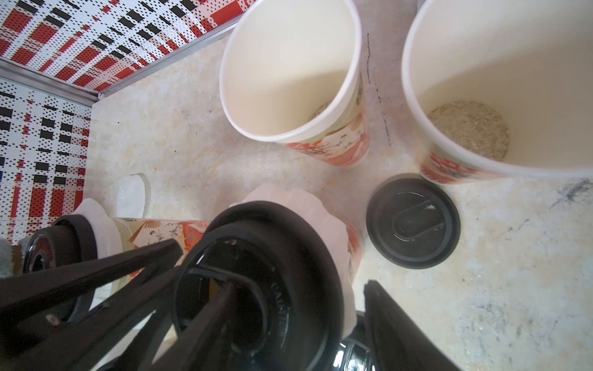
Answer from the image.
1. does the camera sit more than 200 mm from the black lid near x=256, y=289
A: No
B: Yes
A: No
2. Compute the depth of point x=266, y=198 in camera coordinates.
A: 58 mm
B: 31 mm
C: 110 mm
C: 110 mm
3. From where the camera stands, is point x=378, y=137 or point x=249, y=275 closer?
A: point x=378, y=137
B: point x=249, y=275
B: point x=249, y=275
4. I'm checking: point x=427, y=272 further than 360 mm from the camera?
A: Yes
B: No
B: No
5. In terms of distance from the camera, does point x=371, y=159 exceed point x=92, y=99?
A: No
B: Yes
A: No
6. How far back from the lens is point x=450, y=209?
A: 206 mm
B: 95 mm
A: 206 mm
